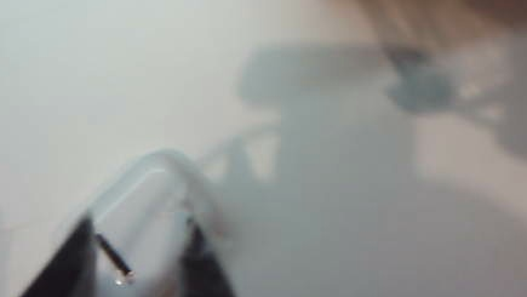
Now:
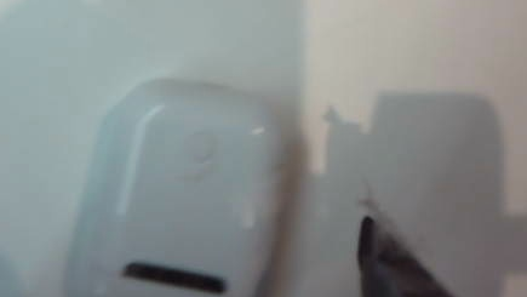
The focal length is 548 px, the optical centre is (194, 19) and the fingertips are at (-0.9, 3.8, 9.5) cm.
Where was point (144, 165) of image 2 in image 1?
[135, 192]
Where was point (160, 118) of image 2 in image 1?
[158, 175]
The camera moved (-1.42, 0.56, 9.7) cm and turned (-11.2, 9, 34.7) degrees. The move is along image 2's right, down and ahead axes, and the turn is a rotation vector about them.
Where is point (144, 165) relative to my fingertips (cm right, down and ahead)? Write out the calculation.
Same point in image 1: (135, 192)
Lens distortion: small
With the camera's turn undone = (135, 192) rotated by (11.2, -9, -34.7) degrees = (132, 115)
Parallax in y = 115 - 165 = -50 px
Pixels from centre = 115 - 19 = 96 px
Depth = (focal length * move down - pixels from centre * move ahead) / parallax = (548 * 0.56 - 96 * 9.7) / (-50) = (306.88 - 931.2) / (-50) = -624.32 / (-50) = 12.5 cm
Right of the camera = (x - centre x) * depth / focal length = (144 - 194) * 12.5 / 548 = -1.1 cm
Down from the camera = (y - centre y) * depth / focal length = (165 - 19) * 12.5 / 548 = 3.3 cm
From the fingertips = (right, down, depth) - fingertips = (-1.1, 3.3, 12.5) - (-0.9, 3.8, 9.5) = (-0.2, -0.5, 3.0) cm
Between the fingers? no
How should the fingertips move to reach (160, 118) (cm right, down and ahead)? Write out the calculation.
Same point in image 1: (158, 175)
Lens distortion: small
With the camera's turn undone = (158, 175) rotated by (11.2, -9, -34.7) degrees = (141, 89)
Parallax in y = 89 - 118 = -29 px
Pixels from centre = 89 - 19 = 70 px
Depth = (focal length * move down - pixels from centre * move ahead) / parallax = (548 * 0.56 - 70 * 9.7) / (-29) = (306.88 - 679) / (-29) = -372.12 / (-29) = 12.8 cm
Right of the camera = (x - centre x) * depth / focal length = (160 - 194) * 12.8 / 548 = -0.8 cm
Down from the camera = (y - centre y) * depth / focal length = (118 - 19) * 12.8 / 548 = 2.3 cm
From the fingertips = (right, down, depth) - fingertips = (-0.8, 2.3, 12.8) - (-0.9, 3.8, 9.5) = (0.1, -1.5, 3.3) cm
Between the fingers? no
